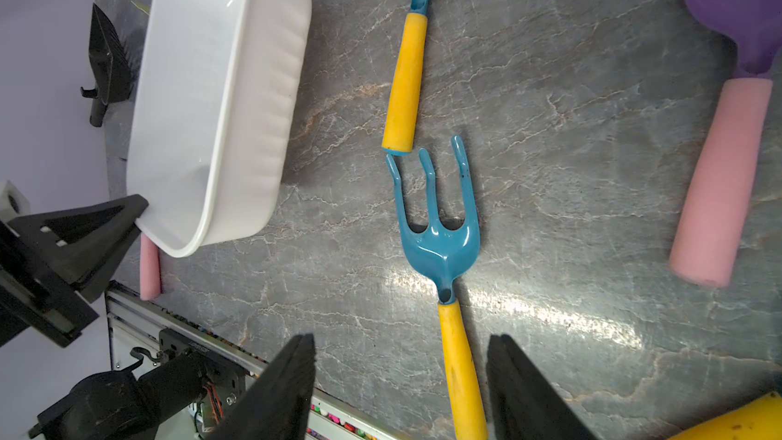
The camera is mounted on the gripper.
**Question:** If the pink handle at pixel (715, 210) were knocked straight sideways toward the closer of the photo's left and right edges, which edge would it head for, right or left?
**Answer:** right

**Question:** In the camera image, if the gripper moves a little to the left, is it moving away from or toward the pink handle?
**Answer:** away from

